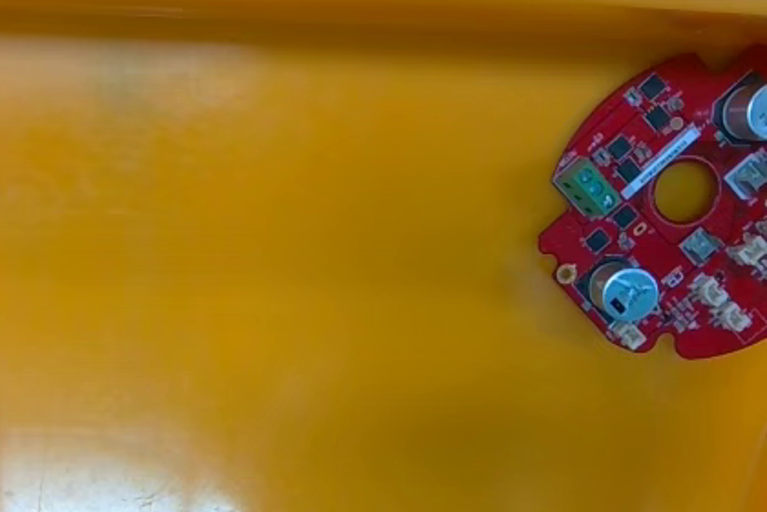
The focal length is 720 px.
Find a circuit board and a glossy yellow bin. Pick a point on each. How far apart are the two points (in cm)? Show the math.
Circuit board: at (612, 247), depth ~ 22.0 cm
Glossy yellow bin: at (218, 260), depth ~ 22.6 cm
Offset across the image ~ 12.2 cm
Depth offset = 22.6 - 22.0 = 0.6 cm
Total distance = sqrt(offset across the image**2 + depth offset**2) = sqrt(12.2**2 + 0.6**2) = 12.2 cm
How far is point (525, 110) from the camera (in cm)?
21.3
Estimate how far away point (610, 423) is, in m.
0.25
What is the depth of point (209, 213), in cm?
22.1
